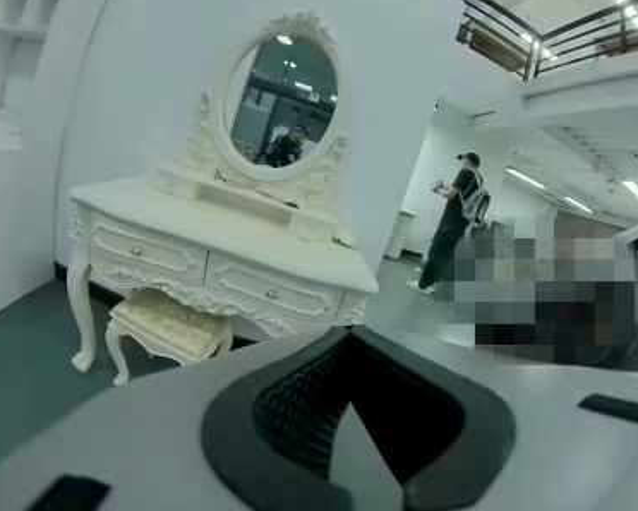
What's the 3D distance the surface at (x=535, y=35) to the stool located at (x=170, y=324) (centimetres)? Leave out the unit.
464.3
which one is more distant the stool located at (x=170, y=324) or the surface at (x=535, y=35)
surface at (x=535, y=35)
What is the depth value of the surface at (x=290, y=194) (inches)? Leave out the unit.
44.2
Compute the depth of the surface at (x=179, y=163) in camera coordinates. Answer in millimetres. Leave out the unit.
1015
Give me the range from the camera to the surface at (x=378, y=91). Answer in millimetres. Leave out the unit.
990
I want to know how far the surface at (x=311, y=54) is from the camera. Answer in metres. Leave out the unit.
0.920
